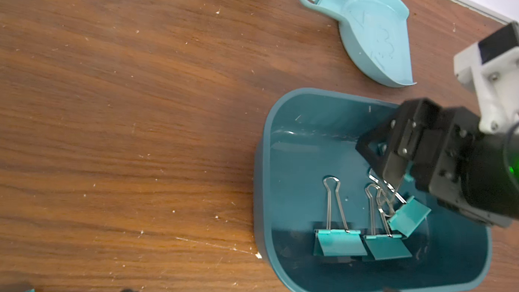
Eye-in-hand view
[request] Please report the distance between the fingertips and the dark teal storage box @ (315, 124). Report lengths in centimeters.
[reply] 21cm.
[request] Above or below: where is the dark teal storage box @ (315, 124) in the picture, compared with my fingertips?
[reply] Above.
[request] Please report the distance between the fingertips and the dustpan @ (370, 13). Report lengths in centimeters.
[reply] 40cm.
